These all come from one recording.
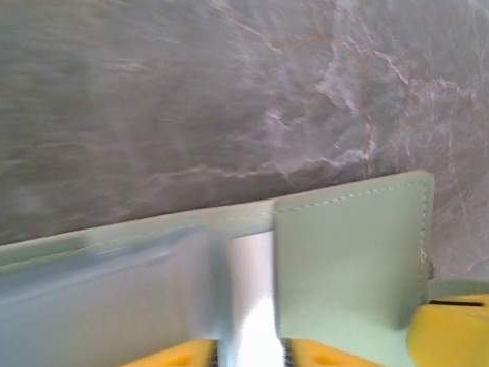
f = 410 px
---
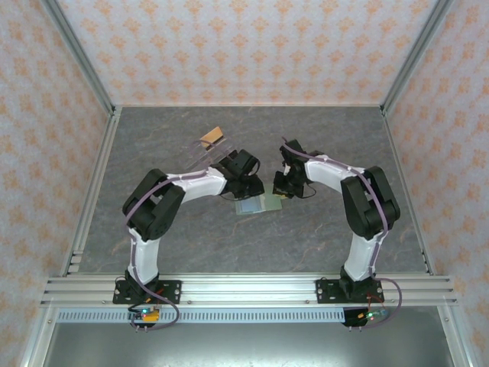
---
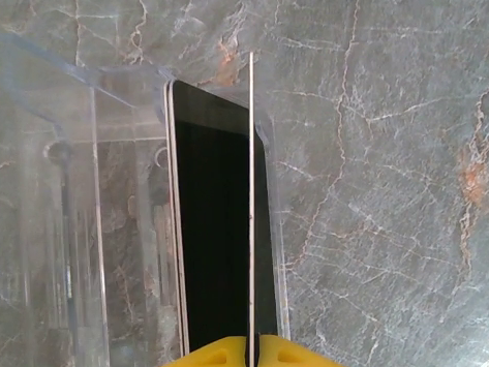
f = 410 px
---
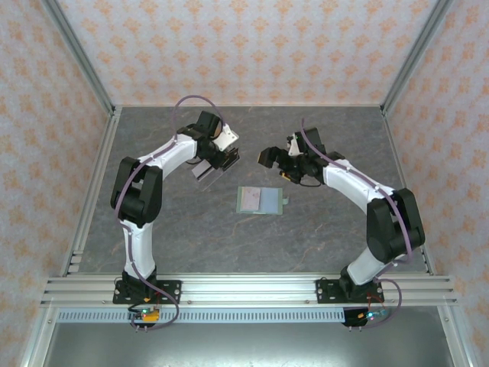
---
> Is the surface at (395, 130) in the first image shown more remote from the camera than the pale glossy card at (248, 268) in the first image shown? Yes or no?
yes
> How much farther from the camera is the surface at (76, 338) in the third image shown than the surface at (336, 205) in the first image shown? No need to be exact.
0.03 m
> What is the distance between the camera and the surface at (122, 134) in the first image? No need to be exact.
0.09 m
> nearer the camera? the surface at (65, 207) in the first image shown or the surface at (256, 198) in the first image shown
the surface at (65, 207) in the first image shown
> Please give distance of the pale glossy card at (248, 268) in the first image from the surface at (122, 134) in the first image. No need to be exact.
0.04 m
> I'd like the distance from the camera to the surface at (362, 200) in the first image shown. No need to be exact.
0.12 m
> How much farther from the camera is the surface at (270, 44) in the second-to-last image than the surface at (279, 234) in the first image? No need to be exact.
0.05 m
